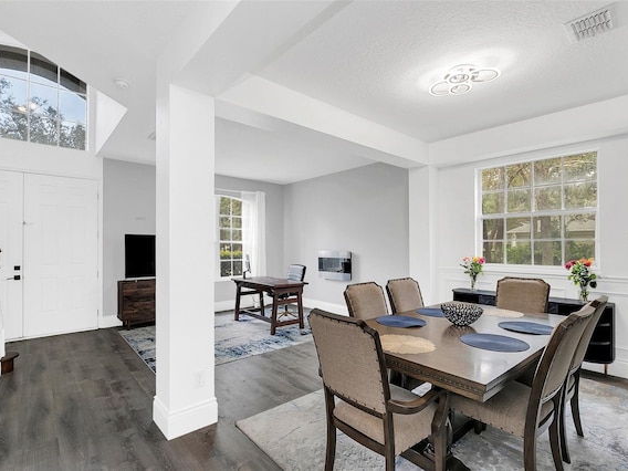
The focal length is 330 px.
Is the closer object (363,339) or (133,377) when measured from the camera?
(363,339)

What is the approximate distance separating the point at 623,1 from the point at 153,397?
436 cm

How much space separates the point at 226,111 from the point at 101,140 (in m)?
3.04

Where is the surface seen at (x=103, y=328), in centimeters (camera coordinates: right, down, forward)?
(-326, 145, 514)

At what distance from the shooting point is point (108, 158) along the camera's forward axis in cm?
527

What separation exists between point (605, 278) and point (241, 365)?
13.0 feet

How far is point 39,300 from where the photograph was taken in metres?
4.70

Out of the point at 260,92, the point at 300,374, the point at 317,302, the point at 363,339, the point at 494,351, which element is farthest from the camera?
the point at 317,302

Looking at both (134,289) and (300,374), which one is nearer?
(300,374)

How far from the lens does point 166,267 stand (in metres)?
2.35

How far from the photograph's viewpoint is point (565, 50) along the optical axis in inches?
94.7

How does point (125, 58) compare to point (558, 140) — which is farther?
point (558, 140)

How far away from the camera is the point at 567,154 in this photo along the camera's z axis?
3.76 meters

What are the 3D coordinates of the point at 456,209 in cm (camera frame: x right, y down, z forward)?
(198, -36, 462)

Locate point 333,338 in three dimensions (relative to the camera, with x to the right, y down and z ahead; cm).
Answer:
(9, 50, 162)

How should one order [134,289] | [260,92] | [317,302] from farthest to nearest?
[317,302]
[134,289]
[260,92]

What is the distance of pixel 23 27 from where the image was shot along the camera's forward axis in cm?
219

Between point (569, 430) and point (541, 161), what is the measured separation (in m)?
2.96

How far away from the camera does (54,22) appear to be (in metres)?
2.14

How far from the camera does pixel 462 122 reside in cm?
386

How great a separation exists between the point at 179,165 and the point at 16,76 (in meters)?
4.31

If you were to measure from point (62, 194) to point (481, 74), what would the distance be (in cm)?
558

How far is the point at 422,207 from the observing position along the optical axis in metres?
4.72
